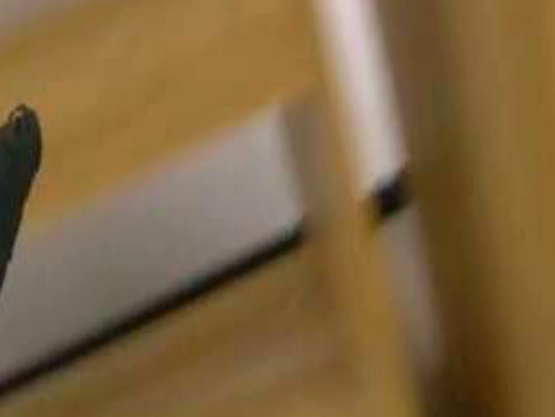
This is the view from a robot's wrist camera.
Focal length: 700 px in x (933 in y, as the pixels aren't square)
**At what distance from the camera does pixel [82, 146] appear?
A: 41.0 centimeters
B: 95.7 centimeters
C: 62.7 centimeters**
A

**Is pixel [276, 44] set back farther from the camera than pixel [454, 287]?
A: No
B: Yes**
A

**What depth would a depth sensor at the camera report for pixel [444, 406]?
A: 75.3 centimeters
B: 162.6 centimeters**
A

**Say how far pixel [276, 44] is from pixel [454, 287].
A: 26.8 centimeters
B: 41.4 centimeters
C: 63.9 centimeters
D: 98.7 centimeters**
A

